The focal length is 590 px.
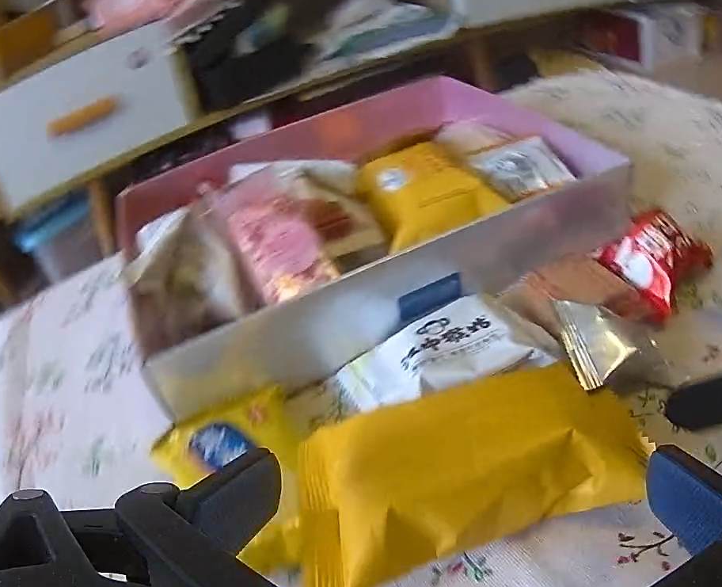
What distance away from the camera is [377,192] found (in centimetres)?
31.5

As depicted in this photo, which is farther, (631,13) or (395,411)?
(631,13)

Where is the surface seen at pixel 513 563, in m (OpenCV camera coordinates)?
(0.047, 0.089, 0.174)

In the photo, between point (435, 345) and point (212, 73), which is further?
point (212, 73)

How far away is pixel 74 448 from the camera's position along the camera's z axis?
265 millimetres

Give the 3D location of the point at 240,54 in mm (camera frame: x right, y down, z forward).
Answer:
(-221, -410, 955)

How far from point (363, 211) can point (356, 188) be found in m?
0.029

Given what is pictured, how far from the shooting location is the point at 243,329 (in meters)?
0.232

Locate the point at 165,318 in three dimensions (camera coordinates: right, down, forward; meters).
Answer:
(-0.099, 0.012, 0.288)

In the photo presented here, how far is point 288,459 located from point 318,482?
0.034 meters

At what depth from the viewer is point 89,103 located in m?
0.888

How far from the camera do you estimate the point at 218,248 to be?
286 millimetres

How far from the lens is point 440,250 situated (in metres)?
0.252

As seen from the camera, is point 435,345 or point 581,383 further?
point 435,345

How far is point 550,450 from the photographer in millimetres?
161

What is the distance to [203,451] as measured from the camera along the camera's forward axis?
0.216m

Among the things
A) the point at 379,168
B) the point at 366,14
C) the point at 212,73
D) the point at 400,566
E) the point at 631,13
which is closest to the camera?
the point at 400,566

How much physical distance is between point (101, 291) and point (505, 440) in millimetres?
305

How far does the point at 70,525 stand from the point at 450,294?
0.667 feet

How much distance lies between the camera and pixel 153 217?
37.9 centimetres

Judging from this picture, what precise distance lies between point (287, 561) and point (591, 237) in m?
0.212

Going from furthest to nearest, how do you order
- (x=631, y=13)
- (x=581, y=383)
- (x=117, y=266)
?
(x=631, y=13), (x=117, y=266), (x=581, y=383)

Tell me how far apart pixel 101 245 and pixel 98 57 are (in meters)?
0.364
